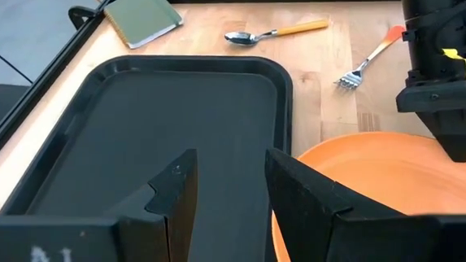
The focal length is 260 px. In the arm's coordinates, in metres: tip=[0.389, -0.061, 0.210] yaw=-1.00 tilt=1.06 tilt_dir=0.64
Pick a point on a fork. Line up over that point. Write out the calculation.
Fork: at (350, 80)
Going straight down, the gripper lands: below the picture
Gap right in the picture ≈ 0.177 m
Gap up in the picture ≈ 0.236 m
Picture right, in the arm's axes = (cos(yaw), sin(yaw)) = (cos(-1.00), sin(-1.00)) = (0.540, -0.841)
Picture up, in the arm's axes = (-sin(yaw), cos(yaw)) = (0.841, 0.540)
Move = gap right * picture right + gap up * picture up = 0.177 * (0.540, -0.841) + 0.236 * (0.841, 0.540) = (0.294, -0.021) m
New position = tip + move = (0.389, -0.061) + (0.294, -0.021) = (0.683, -0.082) m
Length of the move = sqrt(0.294^2 + (-0.021)^2) = 0.295 m
Lined up before moving (within 0.02 m)? 0.295 >= 0.02, so no
